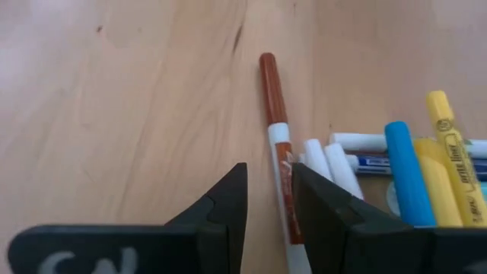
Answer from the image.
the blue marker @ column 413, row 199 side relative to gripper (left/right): right
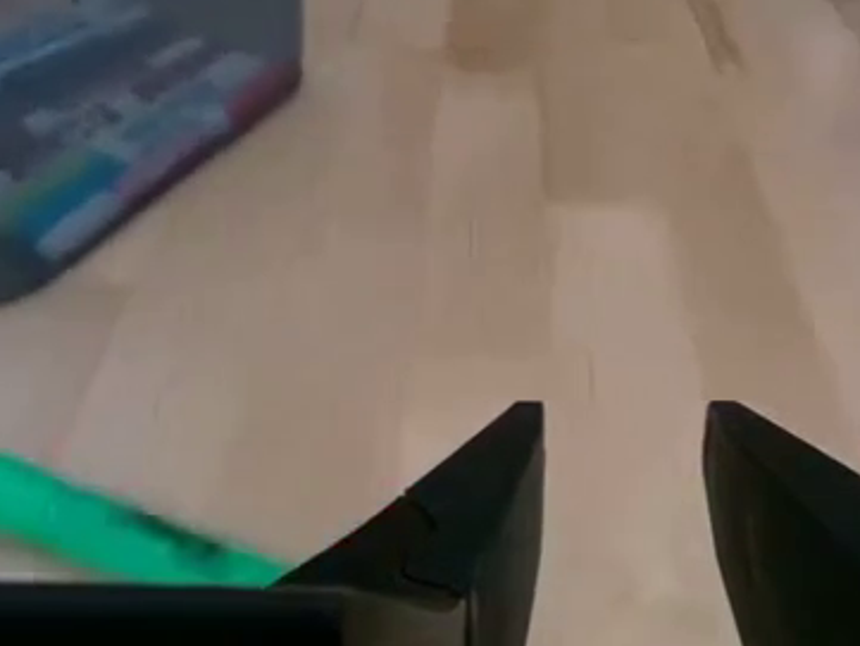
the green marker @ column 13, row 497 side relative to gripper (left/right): left
